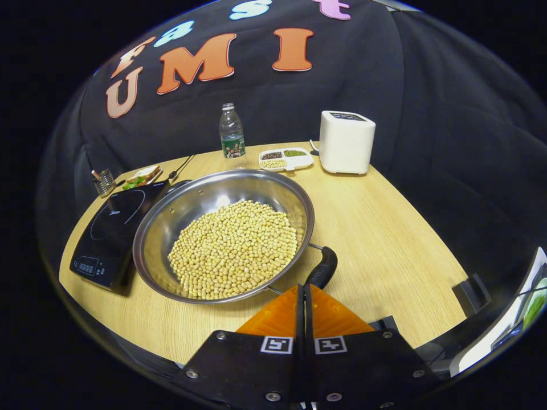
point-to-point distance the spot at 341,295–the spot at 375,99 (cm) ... 86.5
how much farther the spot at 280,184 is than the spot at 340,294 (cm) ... 11.0
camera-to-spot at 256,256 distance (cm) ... 23.7
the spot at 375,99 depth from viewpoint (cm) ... 59.0
